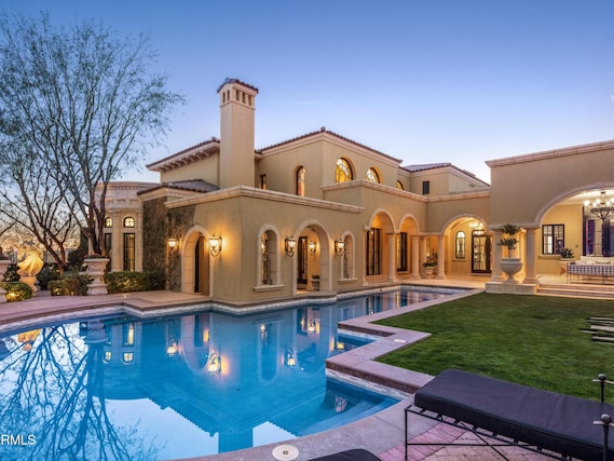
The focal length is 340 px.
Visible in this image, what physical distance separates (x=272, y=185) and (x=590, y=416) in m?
18.7

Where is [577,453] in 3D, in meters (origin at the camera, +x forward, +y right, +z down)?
(2.47, 1.95, 1.61)

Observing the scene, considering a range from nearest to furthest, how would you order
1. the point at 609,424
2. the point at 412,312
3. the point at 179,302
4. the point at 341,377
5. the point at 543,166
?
the point at 609,424
the point at 341,377
the point at 412,312
the point at 179,302
the point at 543,166

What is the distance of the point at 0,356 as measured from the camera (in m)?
7.42

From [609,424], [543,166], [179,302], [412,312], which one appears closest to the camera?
[609,424]

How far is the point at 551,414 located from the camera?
9.26ft

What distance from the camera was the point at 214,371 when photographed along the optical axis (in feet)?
21.3

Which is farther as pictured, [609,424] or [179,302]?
[179,302]

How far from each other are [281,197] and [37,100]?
11.9 meters

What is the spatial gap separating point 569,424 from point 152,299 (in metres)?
12.8

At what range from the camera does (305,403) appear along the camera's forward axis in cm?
523

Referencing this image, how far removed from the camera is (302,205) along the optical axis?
14444 mm

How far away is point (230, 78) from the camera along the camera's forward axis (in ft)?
52.4

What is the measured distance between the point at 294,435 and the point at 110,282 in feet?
43.3

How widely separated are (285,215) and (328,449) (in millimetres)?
10893

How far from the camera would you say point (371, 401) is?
508cm

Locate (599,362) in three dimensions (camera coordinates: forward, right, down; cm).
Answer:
(566, 483, 217)

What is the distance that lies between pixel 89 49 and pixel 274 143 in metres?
9.80

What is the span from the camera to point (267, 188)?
67.7 ft

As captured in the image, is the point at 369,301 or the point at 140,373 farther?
the point at 369,301

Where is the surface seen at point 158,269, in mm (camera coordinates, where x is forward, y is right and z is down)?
(16140, -7109, 1856)

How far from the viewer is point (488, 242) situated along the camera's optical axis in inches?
854
